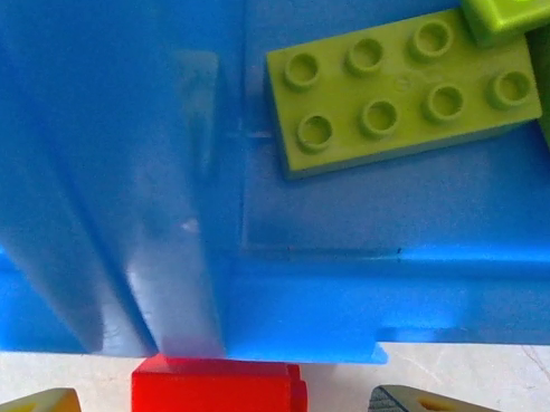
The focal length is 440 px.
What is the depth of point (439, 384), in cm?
13.1
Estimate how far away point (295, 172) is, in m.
0.116
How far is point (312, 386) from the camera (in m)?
0.134
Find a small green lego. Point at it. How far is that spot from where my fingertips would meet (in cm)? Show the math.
Where the fingertips would meet: pixel (225, 411), depth ≈ 9.3 cm
Small green lego: pixel (406, 87), depth ≈ 11.0 cm
Ahead = object depth − fingertip depth = 11.0 − 9.3 = 1.7 cm
Right of the fingertips ≈ 4.6 cm
Down from the fingertips ≈ -7.5 cm
Straight-line distance = √(ahead² + right² + down²) = √(1.7² + 4.6² + (-7.5)²) = 9.0 cm
